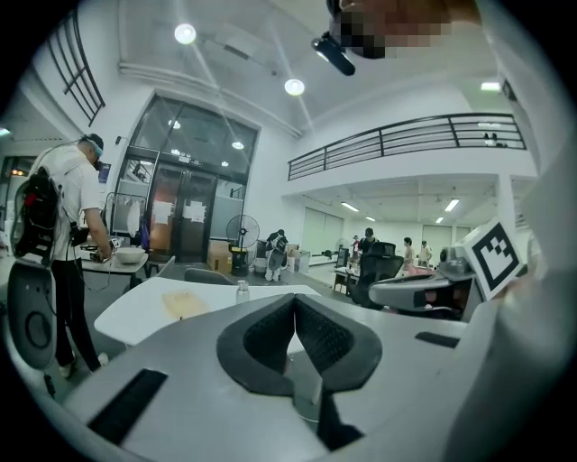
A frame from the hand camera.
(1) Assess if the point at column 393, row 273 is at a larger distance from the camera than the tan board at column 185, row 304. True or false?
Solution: true
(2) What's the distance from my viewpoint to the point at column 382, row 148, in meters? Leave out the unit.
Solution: 2.36
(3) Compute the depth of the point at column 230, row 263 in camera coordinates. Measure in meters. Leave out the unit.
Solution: 3.03
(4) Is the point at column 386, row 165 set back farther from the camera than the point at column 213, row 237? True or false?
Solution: false
